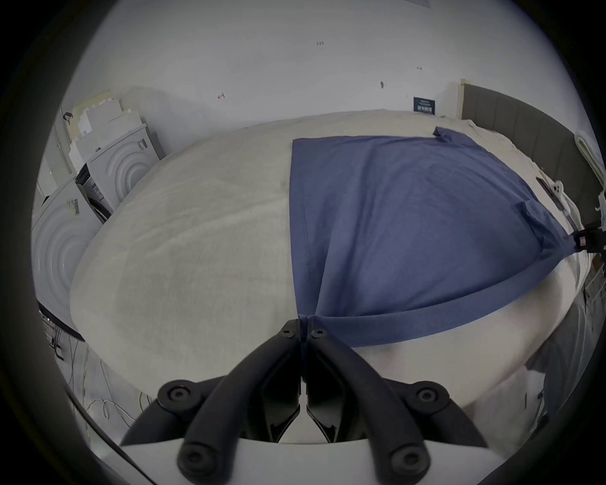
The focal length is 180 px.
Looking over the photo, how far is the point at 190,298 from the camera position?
0.579 feet

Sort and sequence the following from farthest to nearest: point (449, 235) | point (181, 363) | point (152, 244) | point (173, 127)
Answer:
point (173, 127) > point (152, 244) > point (449, 235) > point (181, 363)

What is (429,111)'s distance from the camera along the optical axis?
77.3 cm

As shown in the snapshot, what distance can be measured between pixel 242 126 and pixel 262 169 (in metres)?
0.886

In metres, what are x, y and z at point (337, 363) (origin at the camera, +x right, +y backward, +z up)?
(0.014, -0.064, -0.051)

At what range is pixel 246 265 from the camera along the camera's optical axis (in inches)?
7.74

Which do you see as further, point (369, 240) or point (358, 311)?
point (369, 240)

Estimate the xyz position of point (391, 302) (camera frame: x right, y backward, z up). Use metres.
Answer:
(0.078, -0.142, -0.052)

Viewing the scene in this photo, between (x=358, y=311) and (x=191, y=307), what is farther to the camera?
(x=191, y=307)

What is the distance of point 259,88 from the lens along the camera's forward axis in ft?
2.535

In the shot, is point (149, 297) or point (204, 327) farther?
point (149, 297)

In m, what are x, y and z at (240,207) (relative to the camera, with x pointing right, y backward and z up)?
(-0.101, -0.272, 0.056)

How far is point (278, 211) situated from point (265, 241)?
56 mm

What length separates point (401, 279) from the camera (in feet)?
0.501

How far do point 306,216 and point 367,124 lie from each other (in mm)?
549

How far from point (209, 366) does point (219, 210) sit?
9.31 inches

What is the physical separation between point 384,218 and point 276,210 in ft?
0.485

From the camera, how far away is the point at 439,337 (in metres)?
0.120

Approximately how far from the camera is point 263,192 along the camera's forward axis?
0.290 m

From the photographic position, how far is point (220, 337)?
14.5 cm

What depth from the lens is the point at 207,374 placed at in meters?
0.120

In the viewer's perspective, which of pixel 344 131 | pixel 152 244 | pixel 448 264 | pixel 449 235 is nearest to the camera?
pixel 448 264

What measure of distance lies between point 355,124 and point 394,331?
0.656 metres
